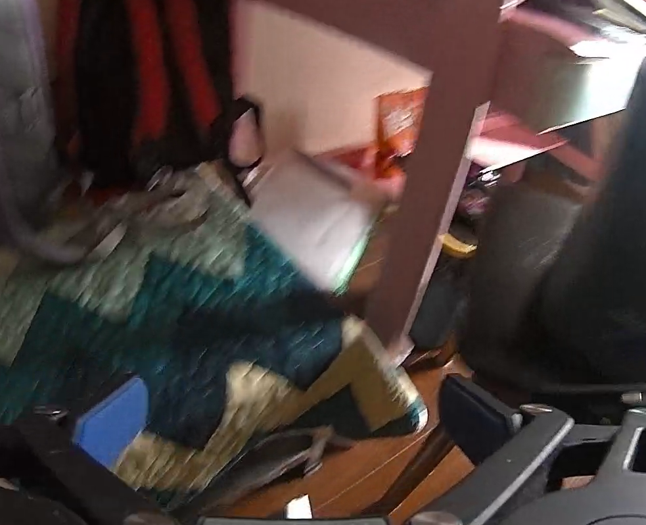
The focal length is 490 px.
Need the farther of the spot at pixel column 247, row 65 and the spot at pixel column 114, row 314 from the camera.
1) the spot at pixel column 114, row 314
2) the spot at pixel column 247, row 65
2

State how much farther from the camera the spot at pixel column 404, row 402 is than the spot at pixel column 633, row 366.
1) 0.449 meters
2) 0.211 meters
2

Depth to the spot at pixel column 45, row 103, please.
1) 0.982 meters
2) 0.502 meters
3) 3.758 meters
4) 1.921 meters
2

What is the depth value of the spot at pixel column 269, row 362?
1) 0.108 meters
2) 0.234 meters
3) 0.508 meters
3

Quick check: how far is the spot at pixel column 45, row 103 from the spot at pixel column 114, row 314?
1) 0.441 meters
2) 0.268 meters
2

